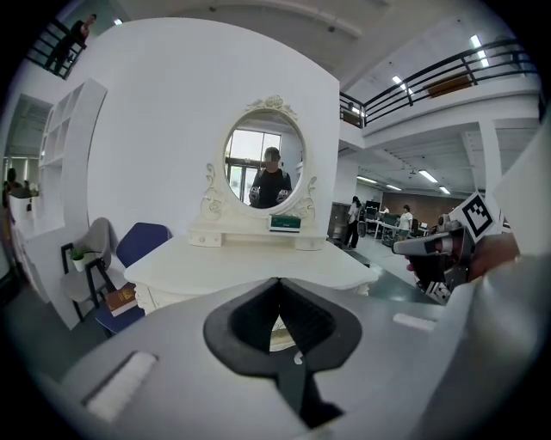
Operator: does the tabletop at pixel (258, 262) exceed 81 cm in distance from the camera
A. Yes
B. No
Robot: B
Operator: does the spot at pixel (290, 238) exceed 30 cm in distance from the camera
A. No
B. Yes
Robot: B
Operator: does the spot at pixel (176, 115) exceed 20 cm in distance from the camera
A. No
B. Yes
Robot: B
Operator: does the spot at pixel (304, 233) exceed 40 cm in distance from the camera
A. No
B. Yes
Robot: B
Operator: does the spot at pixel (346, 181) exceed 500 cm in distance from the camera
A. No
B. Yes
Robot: A
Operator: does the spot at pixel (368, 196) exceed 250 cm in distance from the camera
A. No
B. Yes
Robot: B
